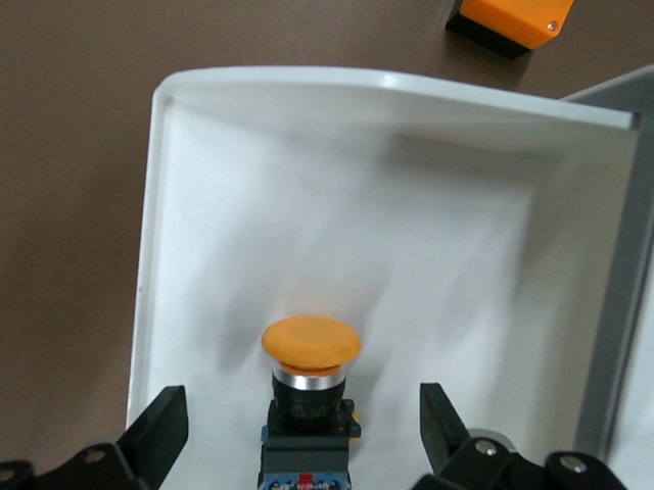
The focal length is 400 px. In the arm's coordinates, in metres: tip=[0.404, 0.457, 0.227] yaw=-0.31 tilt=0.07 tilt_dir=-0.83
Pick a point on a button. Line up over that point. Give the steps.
Button: pixel (309, 383)
Spot straight below the gripper: (303, 390)
Offset right in the image ~ 0.003 m
Offset up in the image ~ 0.014 m
Image right, in the arm's axes = (cos(yaw), sin(yaw)) = (cos(-0.31), sin(-0.31)) = (0.952, -0.305)
Image up, in the arm's axes = (-sin(yaw), cos(yaw)) = (0.305, 0.952)
Move = offset right * image right + offset up * image up = 0.003 * (0.952, -0.305) + 0.014 * (0.305, 0.952) = (0.007, 0.012) m
Target = tip + move = (0.404, 0.457) + (0.007, 0.012) = (0.411, 0.469) m
Distance to move = sqrt(0.007**2 + 0.012**2) = 0.014 m
Lined up before moving (within 0.02 m)? 0.014 < 0.02, so yes
